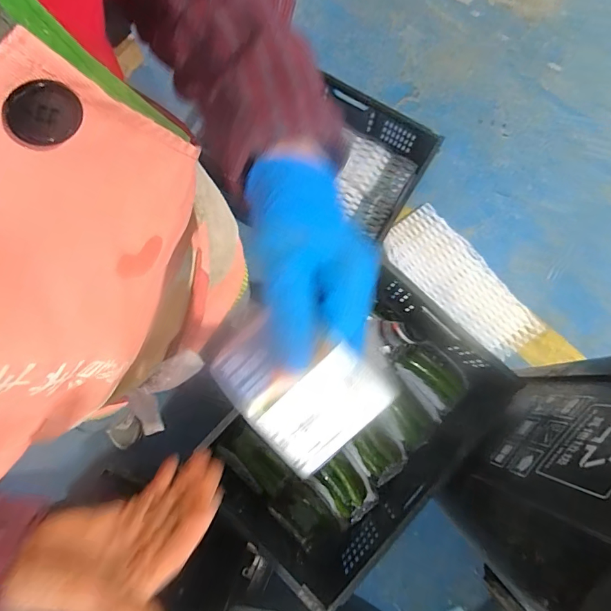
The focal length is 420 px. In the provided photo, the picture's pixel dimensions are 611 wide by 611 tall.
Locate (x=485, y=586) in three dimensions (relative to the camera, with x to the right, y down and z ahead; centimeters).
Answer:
(50.8, 79.4, 119.2)

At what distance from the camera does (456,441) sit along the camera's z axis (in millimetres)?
978

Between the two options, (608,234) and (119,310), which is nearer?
(119,310)

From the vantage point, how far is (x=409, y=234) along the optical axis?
1362 mm

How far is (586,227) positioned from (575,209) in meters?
0.07

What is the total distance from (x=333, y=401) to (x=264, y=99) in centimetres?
17.5

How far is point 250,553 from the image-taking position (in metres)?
1.12

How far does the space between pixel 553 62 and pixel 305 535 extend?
1.81m

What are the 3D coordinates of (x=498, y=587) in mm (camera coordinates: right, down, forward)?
(496, 725, 1085)

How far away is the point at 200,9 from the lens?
0.834 ft

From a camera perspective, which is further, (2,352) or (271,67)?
(271,67)

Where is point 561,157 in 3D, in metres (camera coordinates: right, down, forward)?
(0.903, -0.523, 1.480)

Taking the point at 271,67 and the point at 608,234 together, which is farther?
the point at 608,234

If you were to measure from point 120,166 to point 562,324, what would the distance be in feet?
4.88

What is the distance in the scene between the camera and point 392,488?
3.254 ft

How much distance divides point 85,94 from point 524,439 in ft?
2.78

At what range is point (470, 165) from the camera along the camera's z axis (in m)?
1.44

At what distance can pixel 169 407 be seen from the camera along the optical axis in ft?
3.98

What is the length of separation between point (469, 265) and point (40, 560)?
1298 millimetres

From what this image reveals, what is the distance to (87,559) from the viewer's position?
0.29 meters

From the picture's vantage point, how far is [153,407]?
41.6 cm

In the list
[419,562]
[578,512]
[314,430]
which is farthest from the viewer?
[419,562]

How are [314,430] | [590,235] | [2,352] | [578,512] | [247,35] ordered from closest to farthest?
[2,352] < [314,430] < [247,35] < [578,512] < [590,235]
